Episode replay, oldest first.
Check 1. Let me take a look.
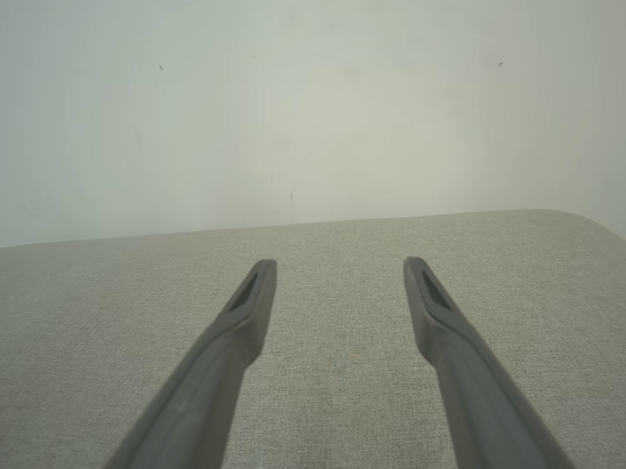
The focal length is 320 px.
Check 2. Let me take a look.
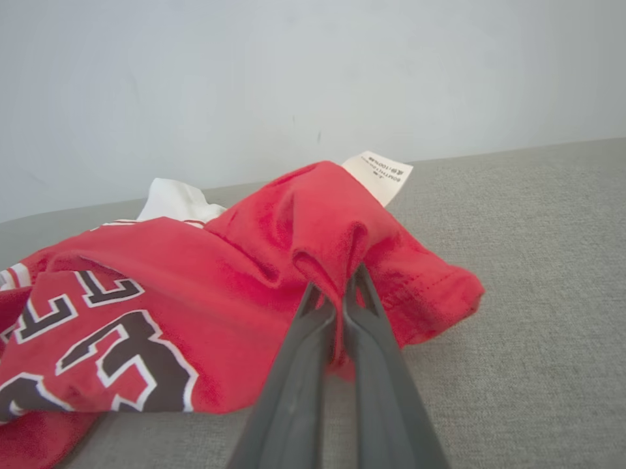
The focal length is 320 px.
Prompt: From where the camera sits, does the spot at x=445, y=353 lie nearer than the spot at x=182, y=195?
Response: Yes.

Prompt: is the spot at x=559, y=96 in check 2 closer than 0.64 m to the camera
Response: Yes.

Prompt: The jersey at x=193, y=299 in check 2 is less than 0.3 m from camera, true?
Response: Yes.

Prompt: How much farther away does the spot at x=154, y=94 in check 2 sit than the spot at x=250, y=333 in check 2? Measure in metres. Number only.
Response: 0.40

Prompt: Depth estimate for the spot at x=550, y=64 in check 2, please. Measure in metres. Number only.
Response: 0.40

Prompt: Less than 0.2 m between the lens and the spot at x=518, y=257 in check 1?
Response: No.

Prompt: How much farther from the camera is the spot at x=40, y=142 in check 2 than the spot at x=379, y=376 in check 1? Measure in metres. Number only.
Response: 0.42

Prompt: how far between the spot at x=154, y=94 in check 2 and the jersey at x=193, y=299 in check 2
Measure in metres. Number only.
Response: 0.50

